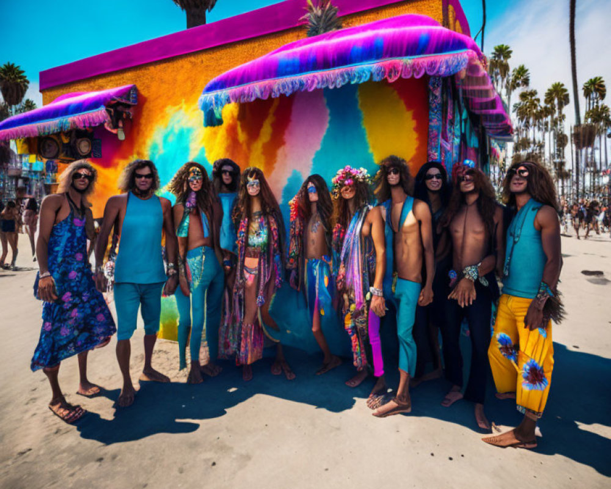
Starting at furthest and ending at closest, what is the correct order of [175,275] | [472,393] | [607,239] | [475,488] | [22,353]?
[607,239], [22,353], [175,275], [472,393], [475,488]

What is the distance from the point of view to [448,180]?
3.44 meters

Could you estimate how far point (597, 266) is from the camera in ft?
28.3

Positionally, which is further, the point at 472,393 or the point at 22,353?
the point at 22,353

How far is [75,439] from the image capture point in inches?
102

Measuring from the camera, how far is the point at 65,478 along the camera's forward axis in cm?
218

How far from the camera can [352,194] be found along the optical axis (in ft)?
10.7

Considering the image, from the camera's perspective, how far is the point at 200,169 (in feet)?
11.6

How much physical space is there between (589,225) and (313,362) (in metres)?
20.7

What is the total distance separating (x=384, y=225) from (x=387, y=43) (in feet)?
5.24

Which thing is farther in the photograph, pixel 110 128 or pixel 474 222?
pixel 110 128

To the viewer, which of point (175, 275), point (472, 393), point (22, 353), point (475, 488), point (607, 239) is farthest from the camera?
point (607, 239)

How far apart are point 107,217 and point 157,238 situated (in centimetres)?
47

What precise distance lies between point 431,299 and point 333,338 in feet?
4.94

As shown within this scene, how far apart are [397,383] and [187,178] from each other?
3030mm

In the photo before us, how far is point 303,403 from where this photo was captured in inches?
120

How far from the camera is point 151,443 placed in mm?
2506

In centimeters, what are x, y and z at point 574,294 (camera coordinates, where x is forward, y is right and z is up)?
(636, 512, -96)

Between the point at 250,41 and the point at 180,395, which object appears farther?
the point at 250,41

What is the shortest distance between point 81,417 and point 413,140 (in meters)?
4.08

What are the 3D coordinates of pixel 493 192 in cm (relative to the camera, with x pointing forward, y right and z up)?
(294, 165, 45)

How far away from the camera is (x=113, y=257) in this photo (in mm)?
3113

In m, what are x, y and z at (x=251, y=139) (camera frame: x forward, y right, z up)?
(4.33, -0.70, 1.36)
